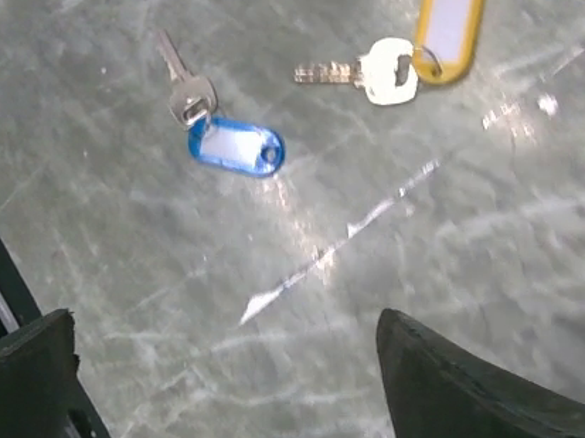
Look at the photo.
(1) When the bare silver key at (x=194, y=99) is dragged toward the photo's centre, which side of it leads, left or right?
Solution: right
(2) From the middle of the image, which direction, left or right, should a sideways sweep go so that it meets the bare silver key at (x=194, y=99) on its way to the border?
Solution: left
